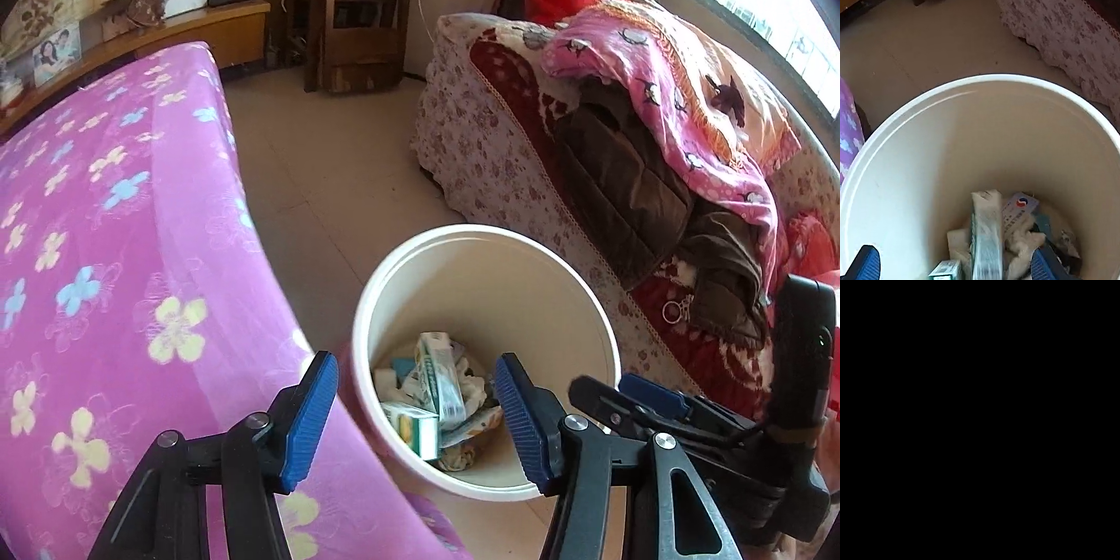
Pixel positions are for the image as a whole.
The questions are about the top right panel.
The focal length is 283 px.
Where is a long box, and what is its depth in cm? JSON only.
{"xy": [985, 244], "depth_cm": 34.7}
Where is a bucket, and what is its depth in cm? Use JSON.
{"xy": [988, 139], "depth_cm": 33.2}
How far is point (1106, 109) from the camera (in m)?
0.558
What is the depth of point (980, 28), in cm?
91.2
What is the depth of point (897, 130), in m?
0.290
